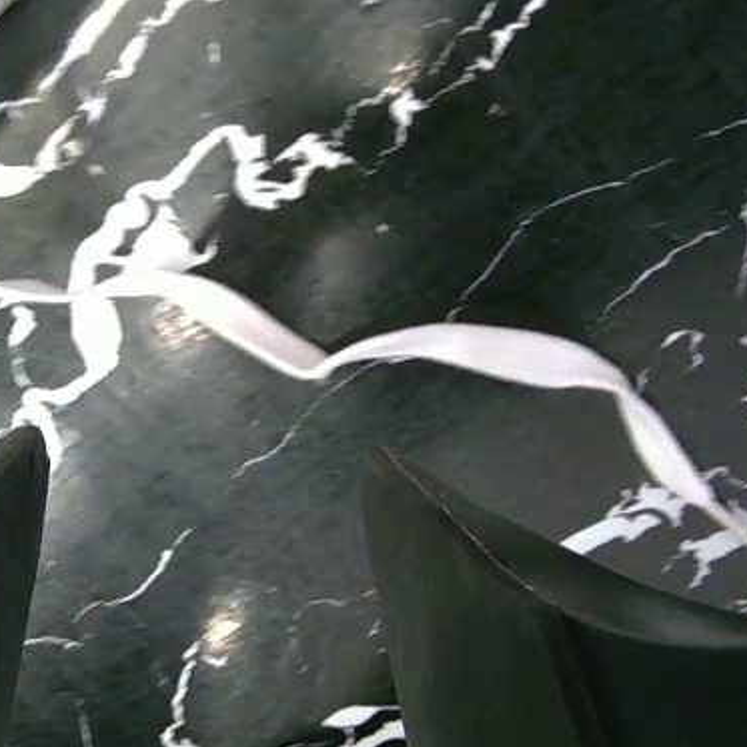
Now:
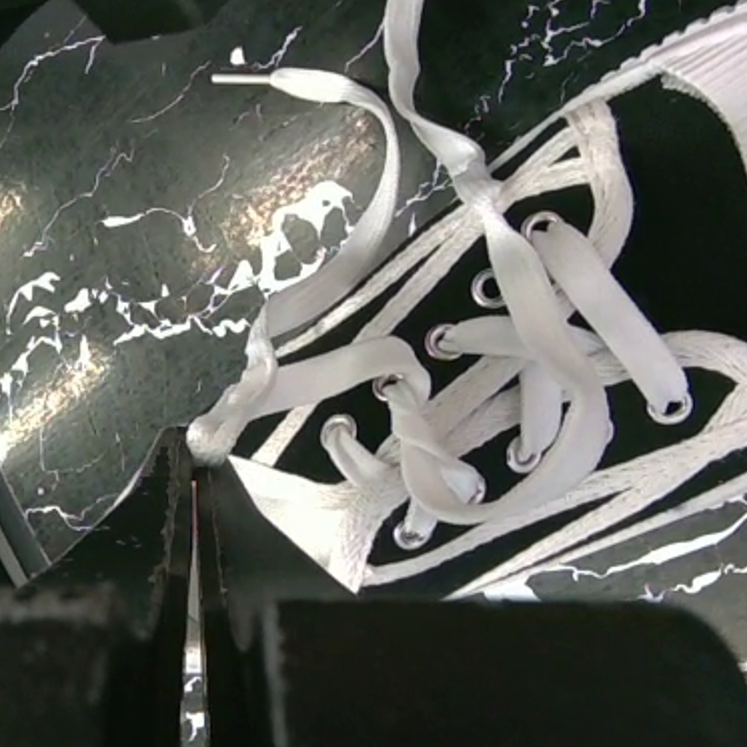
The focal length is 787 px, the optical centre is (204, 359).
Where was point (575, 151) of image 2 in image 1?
out of view
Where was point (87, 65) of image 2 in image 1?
out of view
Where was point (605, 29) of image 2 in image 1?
out of view
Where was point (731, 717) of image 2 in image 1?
on the gripper
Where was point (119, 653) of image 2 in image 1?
on the gripper
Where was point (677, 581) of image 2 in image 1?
[109, 68]
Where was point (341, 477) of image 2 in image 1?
out of view
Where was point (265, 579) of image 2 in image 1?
on the gripper
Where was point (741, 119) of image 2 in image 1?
out of view
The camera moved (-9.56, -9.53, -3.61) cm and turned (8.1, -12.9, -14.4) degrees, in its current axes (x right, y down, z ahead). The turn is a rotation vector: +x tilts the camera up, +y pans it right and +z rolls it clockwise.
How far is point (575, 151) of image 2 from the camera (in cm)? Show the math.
In image 1: out of view, so can't triangulate
Estimated depth ≈ 16.3 cm
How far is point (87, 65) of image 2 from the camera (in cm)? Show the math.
In image 1: out of view, so can't triangulate
Estimated depth ≈ 28.8 cm
